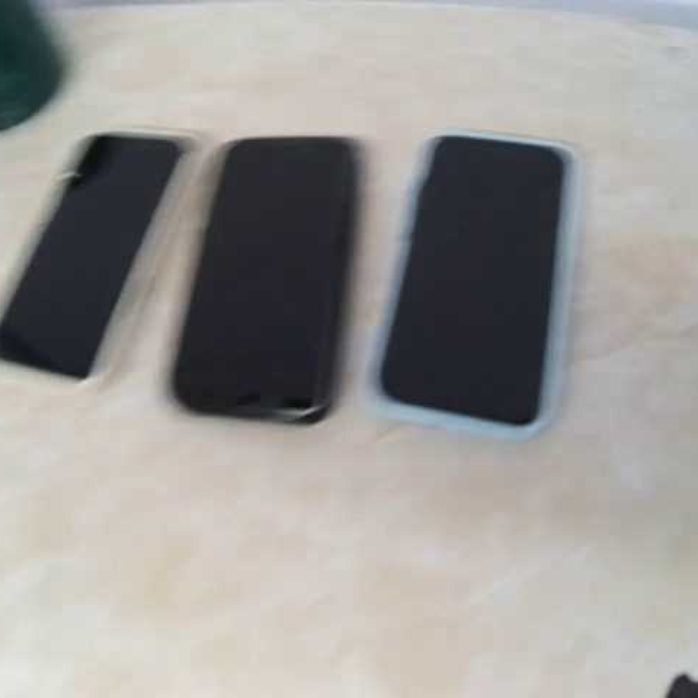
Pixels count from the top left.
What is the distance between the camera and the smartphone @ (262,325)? Depth: 32.3 cm.
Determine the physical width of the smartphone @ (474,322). I'd put it at 7.3 cm.
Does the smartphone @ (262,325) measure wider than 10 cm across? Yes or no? no
